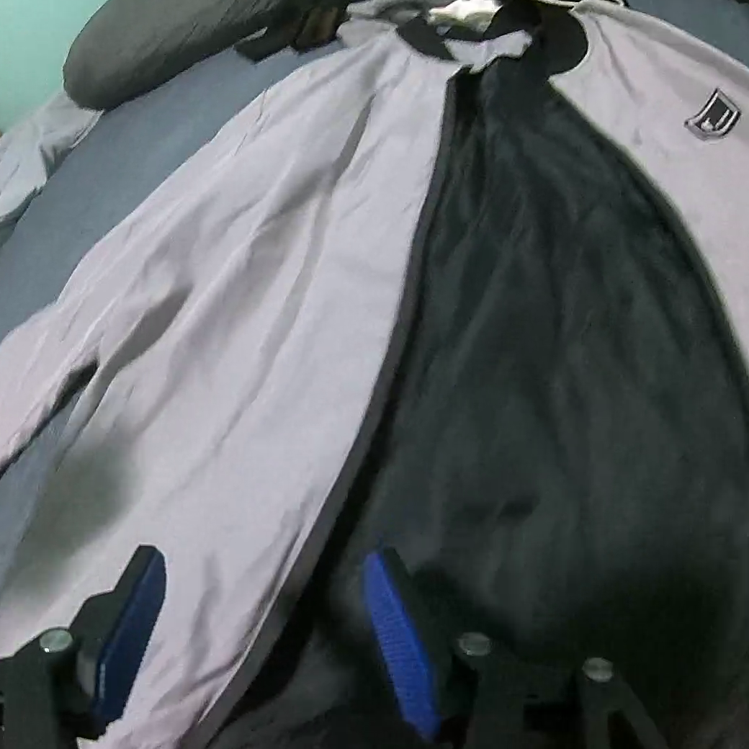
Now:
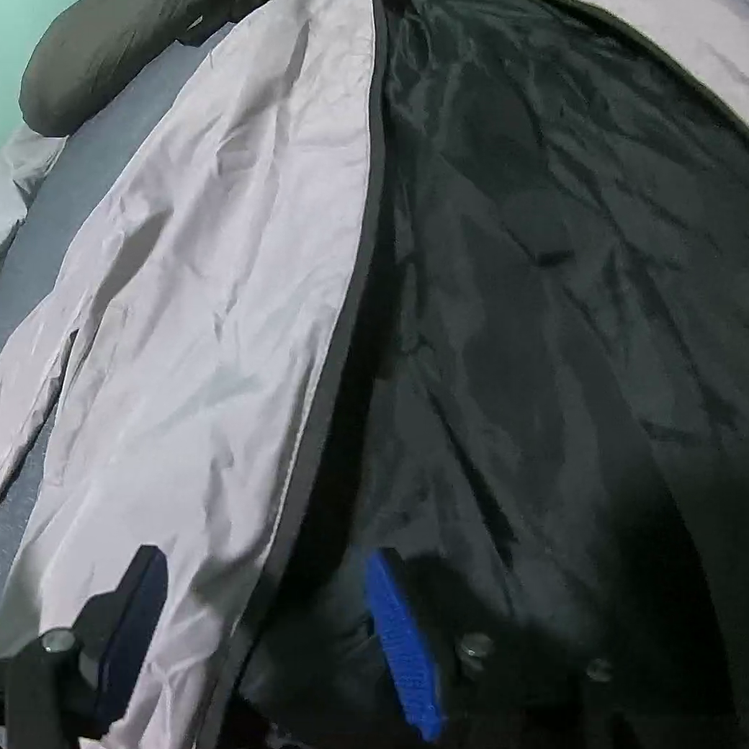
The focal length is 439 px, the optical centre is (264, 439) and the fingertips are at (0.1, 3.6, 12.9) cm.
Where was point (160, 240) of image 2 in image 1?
[176, 321]
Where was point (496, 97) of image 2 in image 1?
[532, 296]
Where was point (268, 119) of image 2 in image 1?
[307, 215]
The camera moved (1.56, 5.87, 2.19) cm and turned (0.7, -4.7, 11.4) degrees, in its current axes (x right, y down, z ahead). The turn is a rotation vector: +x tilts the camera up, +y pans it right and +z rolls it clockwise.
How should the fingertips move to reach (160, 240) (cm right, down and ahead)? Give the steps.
In image 1: (176, 321)
Lens distortion: too large to triangulate
Depth ≈ 23.3 cm
Right of the camera ≈ -6.1 cm
Down from the camera ≈ -11.6 cm
From the fingertips = (right, down, depth) - fingertips = (-6.1, -11.6, 23.3) - (0.1, 3.6, 12.9) = (-6.2, -15.2, 10.4) cm
Between the fingers? no
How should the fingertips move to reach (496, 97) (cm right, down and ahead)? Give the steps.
In image 1: (532, 296)
Lens distortion: too large to triangulate
Depth ≈ 11.8 cm
Right of the camera ≈ 9.4 cm
Down from the camera ≈ -13.9 cm
From the fingertips = (right, down, depth) - fingertips = (9.4, -13.9, 11.8) - (0.1, 3.6, 12.9) = (9.3, -17.5, -1.1) cm
Between the fingers? no
